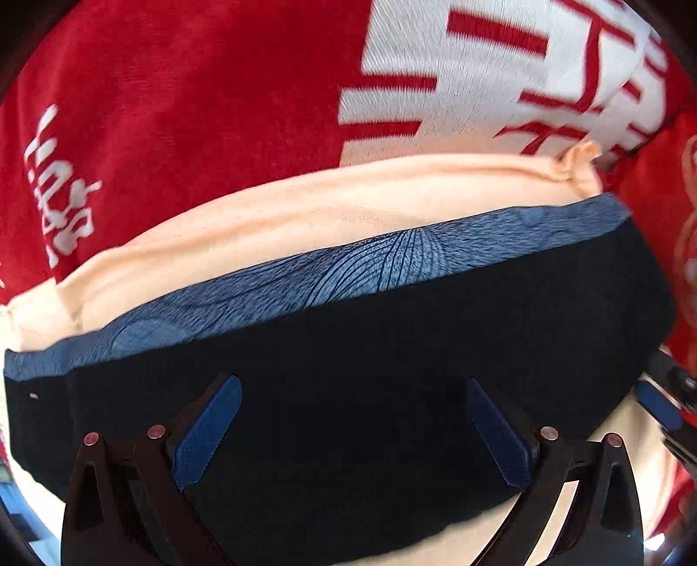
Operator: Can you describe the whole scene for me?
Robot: A dark piece of fabric with a patterned blue band along its upper edge lies on top of cream cloth. Behind it is red fabric with white or silvery patterns. Dark gripper fingers with blue pads reach in from the bottom of the view.
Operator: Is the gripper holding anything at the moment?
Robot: No, its jaws are open and nothing is gripped between them.
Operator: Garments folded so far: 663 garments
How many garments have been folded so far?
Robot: So far, 663 garments have been folded.
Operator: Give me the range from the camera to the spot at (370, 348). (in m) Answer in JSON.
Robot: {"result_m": 0.118}
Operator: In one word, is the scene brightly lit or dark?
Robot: Bright
